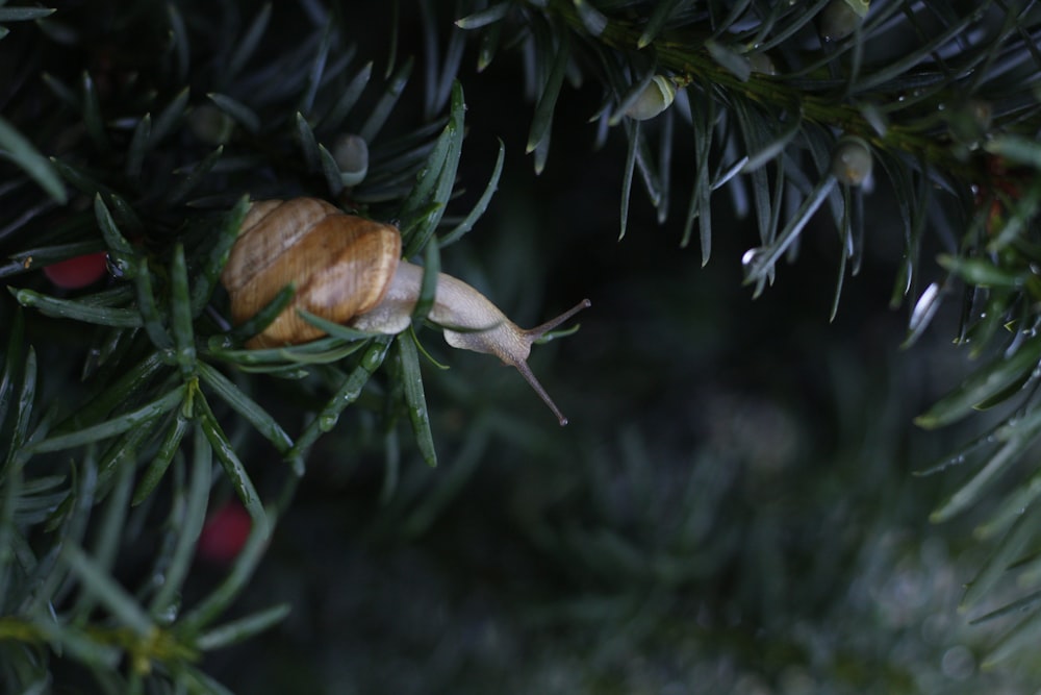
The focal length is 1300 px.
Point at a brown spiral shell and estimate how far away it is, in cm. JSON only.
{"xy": [308, 263], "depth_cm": 14.0}
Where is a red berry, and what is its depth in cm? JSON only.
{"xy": [224, 534], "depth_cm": 21.8}
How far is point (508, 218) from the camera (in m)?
0.212
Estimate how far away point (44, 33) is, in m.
0.166
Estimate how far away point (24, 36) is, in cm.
16.7
